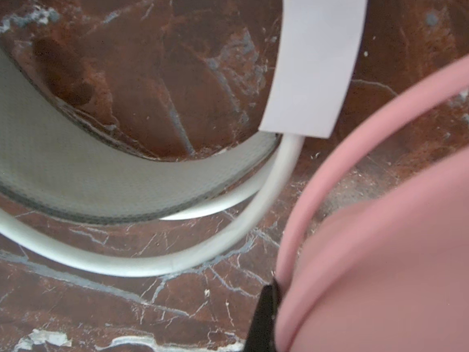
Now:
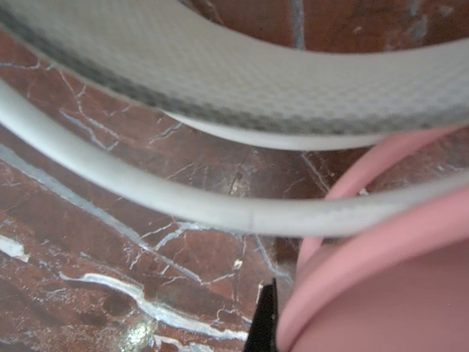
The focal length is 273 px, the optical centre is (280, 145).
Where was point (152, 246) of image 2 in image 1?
[149, 301]
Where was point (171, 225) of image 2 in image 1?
[157, 281]
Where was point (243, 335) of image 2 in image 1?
[231, 347]
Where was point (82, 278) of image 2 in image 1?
[111, 344]
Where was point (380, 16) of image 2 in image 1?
[222, 117]
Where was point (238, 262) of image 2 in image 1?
[206, 291]
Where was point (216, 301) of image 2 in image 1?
[203, 327]
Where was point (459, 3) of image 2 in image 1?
[257, 99]
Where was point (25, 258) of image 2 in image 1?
[69, 344]
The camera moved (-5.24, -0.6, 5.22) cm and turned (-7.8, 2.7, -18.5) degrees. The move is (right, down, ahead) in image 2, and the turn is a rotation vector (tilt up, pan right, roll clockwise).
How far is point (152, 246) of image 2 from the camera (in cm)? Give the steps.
Same point in image 1: (149, 301)
Lens distortion: small, but non-square pixels can throw off triangulation
Estimated depth ≈ 11.8 cm
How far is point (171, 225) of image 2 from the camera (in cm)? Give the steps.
Same point in image 1: (157, 281)
Lens distortion: small, but non-square pixels can throw off triangulation
Estimated depth ≈ 11.2 cm
